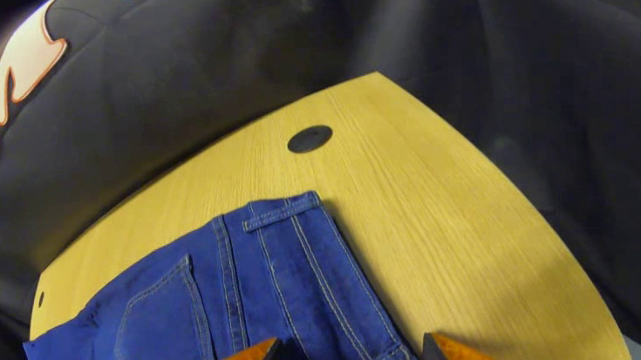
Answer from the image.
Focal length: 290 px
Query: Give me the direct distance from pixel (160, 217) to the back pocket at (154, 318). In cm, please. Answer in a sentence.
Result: It comes to 20.8 centimetres.
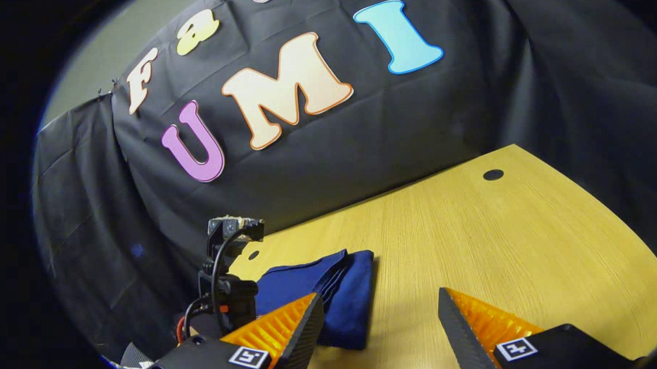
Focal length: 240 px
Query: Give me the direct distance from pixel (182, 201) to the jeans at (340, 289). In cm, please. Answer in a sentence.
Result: It comes to 85.1 centimetres.
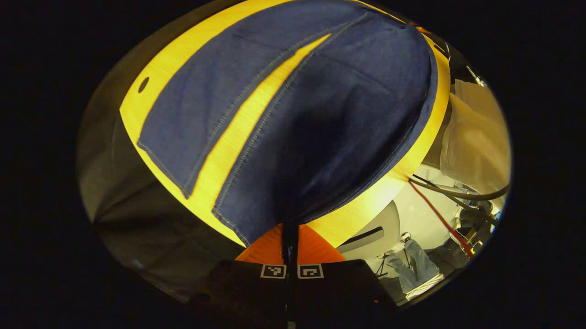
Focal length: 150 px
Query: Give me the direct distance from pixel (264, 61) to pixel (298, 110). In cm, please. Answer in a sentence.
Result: It comes to 9.2 centimetres.
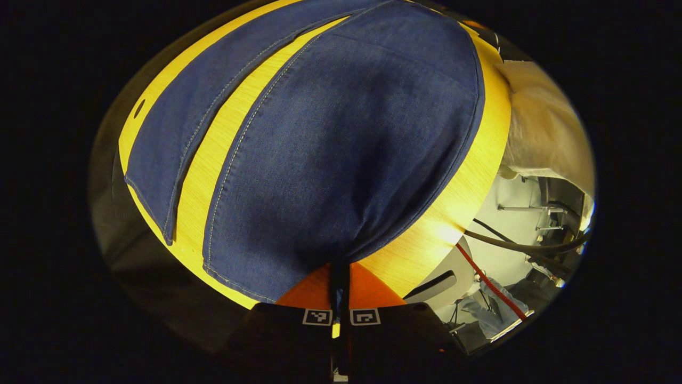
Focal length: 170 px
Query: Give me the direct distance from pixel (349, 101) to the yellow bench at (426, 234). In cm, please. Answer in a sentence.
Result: It comes to 12.3 centimetres.
